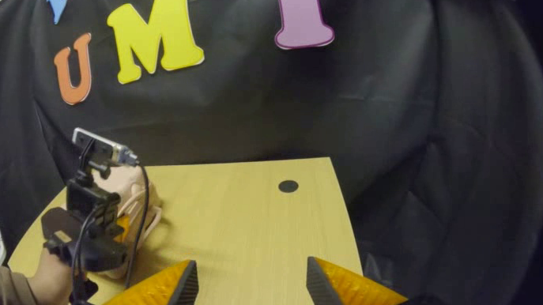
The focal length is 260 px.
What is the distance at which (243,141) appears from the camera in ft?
2.649

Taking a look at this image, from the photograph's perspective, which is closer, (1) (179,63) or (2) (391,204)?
(1) (179,63)

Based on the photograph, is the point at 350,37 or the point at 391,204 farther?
the point at 391,204

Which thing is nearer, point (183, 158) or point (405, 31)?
point (405, 31)

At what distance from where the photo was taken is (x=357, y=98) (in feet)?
2.367

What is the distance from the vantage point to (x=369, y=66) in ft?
2.214

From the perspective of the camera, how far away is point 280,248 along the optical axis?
1.663 ft

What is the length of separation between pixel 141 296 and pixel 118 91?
85.1cm

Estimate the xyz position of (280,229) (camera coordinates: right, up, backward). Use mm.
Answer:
(22, -195, -561)

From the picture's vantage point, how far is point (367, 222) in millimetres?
961

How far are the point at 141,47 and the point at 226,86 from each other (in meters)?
0.311

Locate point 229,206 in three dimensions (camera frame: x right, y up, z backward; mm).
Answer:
(-106, -156, -647)

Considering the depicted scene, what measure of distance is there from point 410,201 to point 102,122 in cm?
123.9

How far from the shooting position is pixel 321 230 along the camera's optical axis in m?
0.543

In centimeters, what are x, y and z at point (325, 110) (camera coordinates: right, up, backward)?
(15.9, 14.2, -74.5)

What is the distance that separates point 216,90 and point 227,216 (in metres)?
0.403

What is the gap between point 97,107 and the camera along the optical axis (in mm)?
776

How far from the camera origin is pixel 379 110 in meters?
0.735

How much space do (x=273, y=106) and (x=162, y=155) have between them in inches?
16.90

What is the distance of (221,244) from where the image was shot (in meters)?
0.531

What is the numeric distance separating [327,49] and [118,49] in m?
0.643
